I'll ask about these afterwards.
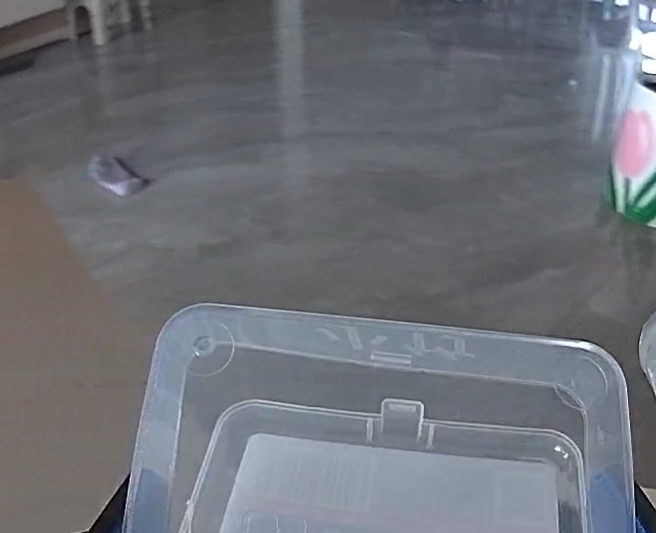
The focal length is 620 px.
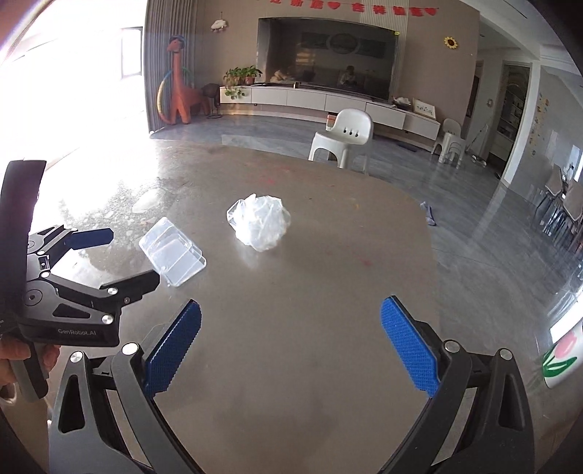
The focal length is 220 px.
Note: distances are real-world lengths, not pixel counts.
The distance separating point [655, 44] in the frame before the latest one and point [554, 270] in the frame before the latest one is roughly 2.3 m.
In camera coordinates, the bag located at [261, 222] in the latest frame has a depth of 0.3 m.
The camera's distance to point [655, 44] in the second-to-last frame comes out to 2.6 m.
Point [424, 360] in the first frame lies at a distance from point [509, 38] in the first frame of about 2.7 m.
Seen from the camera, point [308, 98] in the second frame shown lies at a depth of 2.1 m.
